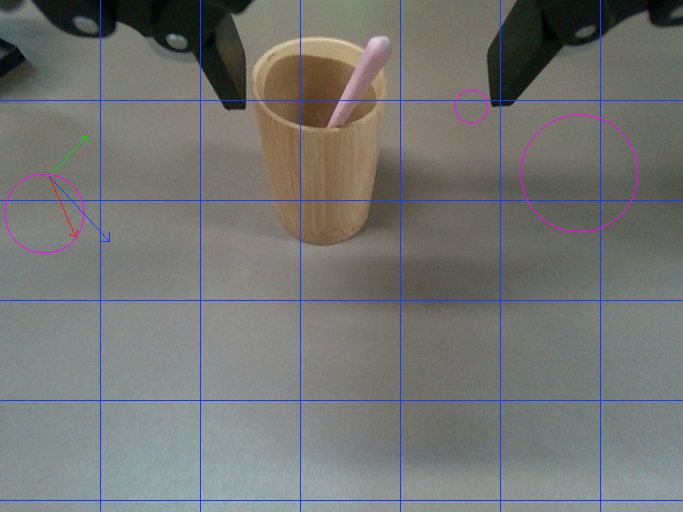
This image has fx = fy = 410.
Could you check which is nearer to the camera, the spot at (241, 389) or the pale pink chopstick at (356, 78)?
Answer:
pale pink chopstick at (356, 78)
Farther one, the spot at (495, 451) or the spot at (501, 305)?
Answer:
spot at (501, 305)
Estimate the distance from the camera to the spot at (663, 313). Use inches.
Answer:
12.2
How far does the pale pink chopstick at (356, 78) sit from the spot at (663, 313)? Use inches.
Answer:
11.4
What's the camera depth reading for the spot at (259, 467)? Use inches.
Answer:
9.9
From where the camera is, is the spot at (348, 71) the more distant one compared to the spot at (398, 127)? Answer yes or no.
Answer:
no
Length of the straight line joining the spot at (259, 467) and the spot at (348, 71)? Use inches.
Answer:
10.3
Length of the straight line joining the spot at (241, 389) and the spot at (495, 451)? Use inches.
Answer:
6.6
